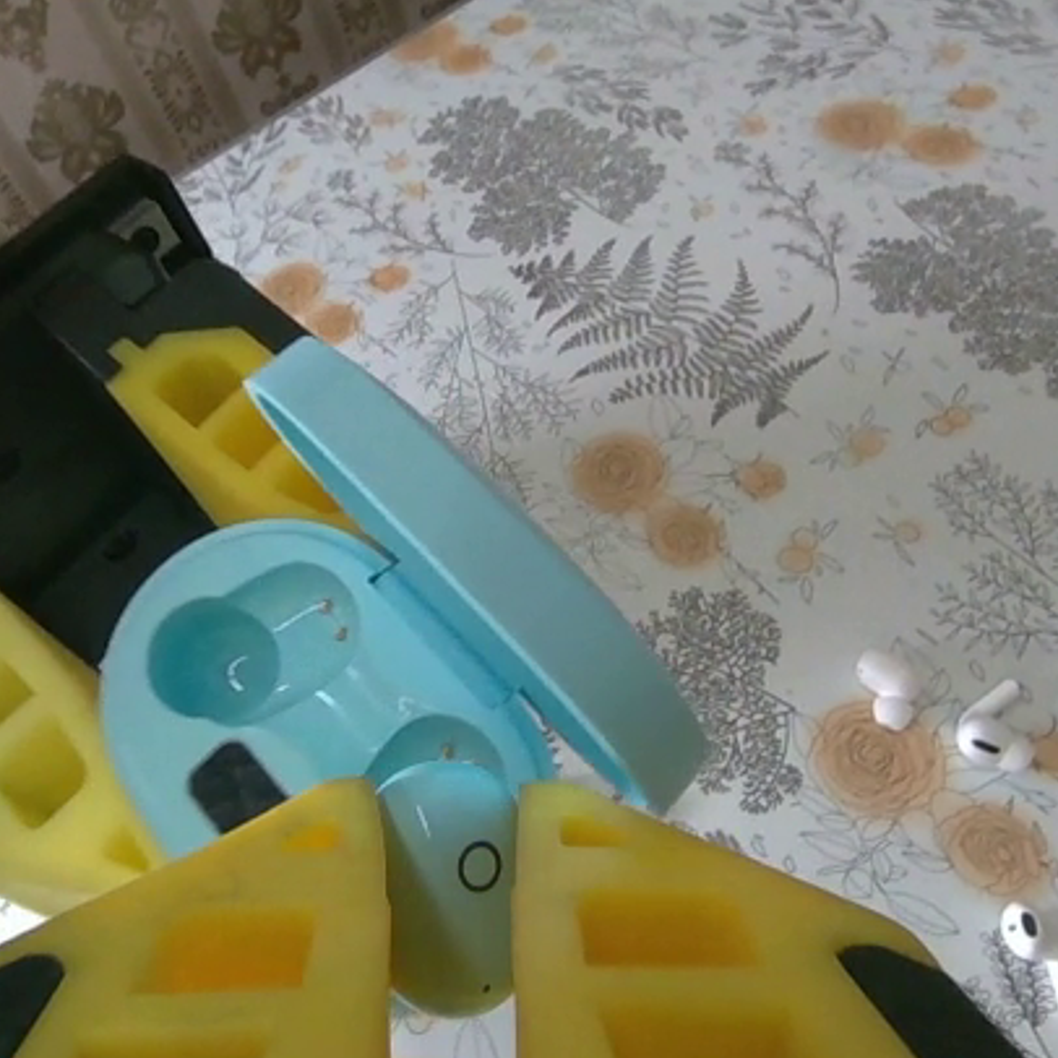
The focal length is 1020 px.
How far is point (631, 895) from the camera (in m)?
0.071
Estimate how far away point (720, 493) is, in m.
0.410
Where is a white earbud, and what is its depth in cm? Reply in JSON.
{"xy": [1028, 934], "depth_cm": 29.4}
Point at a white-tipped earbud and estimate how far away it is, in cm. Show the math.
Location: (887, 673)
Edges: (877, 653), (908, 725)
Apparent size = √((908 − 877)² + (725 − 653)²) = 78 px
True size ≈ 2.5 cm
Distance from the camera = focal length × true size ÷ apparent size = 1020 × 2.5 ÷ 78 = 32.7 cm
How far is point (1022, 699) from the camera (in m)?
0.337
